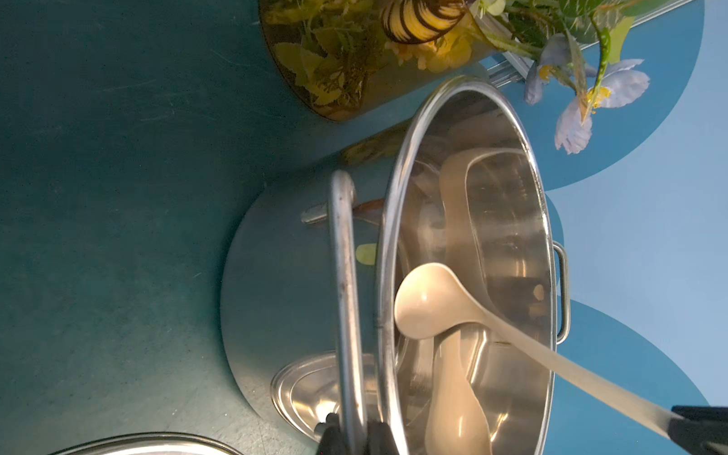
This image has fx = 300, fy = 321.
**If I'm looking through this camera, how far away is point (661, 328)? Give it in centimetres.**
Around 56.4 cm

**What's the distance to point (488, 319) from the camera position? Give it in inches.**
Around 11.9 in

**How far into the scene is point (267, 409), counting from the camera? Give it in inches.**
Around 8.3 in

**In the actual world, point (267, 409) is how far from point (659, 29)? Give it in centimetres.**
Around 82.4 cm

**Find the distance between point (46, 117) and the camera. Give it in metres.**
Around 0.171 m

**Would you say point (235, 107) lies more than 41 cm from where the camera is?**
No

